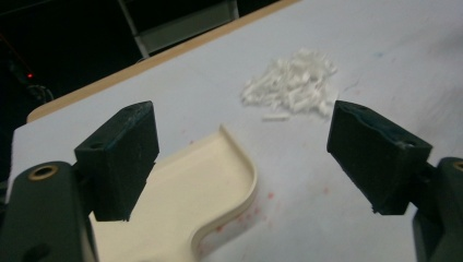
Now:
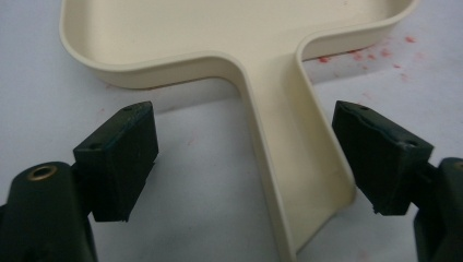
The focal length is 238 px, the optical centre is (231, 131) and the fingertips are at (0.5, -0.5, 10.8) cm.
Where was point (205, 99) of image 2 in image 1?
out of view
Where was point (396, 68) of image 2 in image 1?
[265, 219]
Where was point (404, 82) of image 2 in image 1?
[270, 229]
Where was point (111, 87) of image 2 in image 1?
out of view
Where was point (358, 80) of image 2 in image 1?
[242, 237]
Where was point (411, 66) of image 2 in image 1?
[273, 215]
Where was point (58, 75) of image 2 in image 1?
out of view
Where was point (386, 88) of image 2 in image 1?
[260, 237]
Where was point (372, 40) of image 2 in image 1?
[247, 205]
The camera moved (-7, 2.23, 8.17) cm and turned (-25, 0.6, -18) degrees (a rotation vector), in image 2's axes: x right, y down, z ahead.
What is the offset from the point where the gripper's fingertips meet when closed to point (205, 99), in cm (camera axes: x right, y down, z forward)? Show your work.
Same point in image 1: out of view, so can't triangulate
Estimated depth ~ 11.6 cm
Right of the camera = (x - centre x) * depth / focal length = (205 - 231) * 11.6 / 238 = -1.3 cm
Down from the camera = (y - centre y) * depth / focal length = (99 - 131) * 11.6 / 238 = -1.6 cm
From the fingertips = (right, down, depth) - fingertips = (-1.3, -1.6, 11.6) - (0.5, -0.5, 10.8) = (-1.8, -1.1, 0.8) cm
Between the fingers? maybe
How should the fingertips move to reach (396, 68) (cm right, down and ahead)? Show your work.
Same point in image 1: (265, 219)
Lens distortion: small
Without the rotation = (265, 219) rotated by (25, -0.6, 18) degrees = (249, 118)
Parallax in x = 249 - 396 = -147 px
Pixels from centre = 249 - 231 = 18 px
Depth = (focal length * move right - pixels from centre * move ahead) / parallax = (238 * (-7) - 18 * 8.17) / (-147) = (-1666 - 147.06) / (-147) = -1813.06 / (-147) = 12.3 cm
Right of the camera = (x - centre x) * depth / focal length = (396 - 231) * 12.3 / 238 = 8.5 cm
Down from the camera = (y - centre y) * depth / focal length = (68 - 131) * 12.3 / 238 = -3.3 cm
From the fingertips = (right, down, depth) - fingertips = (8.5, -3.3, 12.3) - (0.5, -0.5, 10.8) = (8.0, -2.8, 1.5) cm
Between the fingers? no
